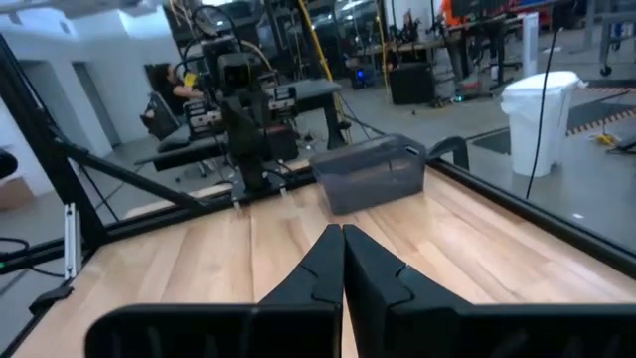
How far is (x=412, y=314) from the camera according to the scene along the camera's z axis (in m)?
0.05

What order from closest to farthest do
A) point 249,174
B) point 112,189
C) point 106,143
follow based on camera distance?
1. point 249,174
2. point 112,189
3. point 106,143

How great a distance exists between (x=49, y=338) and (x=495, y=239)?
24.50 inches

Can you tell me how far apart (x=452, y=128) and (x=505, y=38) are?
1697 mm

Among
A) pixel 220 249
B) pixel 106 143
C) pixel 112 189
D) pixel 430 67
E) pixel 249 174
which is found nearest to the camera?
pixel 220 249

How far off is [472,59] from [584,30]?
1.91m

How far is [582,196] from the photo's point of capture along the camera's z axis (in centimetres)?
182.9

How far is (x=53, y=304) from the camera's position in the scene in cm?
51.8

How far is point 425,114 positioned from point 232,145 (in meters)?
3.81

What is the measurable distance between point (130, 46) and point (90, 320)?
15.799 feet

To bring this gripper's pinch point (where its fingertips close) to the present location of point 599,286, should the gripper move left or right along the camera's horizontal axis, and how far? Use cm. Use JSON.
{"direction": "right", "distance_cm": 27.7}

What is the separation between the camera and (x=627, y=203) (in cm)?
168.1

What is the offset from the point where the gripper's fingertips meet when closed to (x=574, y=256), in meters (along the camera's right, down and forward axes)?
(0.288, 0.067, 0.258)

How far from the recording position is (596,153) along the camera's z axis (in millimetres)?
2229

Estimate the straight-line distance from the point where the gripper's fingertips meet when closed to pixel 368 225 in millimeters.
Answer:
426

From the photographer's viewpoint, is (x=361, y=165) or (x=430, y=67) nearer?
(x=361, y=165)

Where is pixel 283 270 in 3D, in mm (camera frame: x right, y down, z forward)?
(-47, 130, 467)

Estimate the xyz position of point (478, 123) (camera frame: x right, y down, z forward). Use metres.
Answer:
(1.669, -0.593, 3.293)

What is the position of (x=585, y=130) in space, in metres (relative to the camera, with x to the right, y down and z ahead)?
(2.164, -0.407, 2.558)

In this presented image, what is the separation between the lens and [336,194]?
0.56 metres

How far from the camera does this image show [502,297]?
33.7 centimetres

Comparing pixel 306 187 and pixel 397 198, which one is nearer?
pixel 397 198

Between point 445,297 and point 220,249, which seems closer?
point 445,297

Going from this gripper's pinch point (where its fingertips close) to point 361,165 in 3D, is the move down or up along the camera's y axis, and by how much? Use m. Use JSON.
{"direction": "up", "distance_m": 0.055}

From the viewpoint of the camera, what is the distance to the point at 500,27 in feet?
12.43

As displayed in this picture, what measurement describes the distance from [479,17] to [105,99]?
4985 mm

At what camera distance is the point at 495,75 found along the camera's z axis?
4.13m
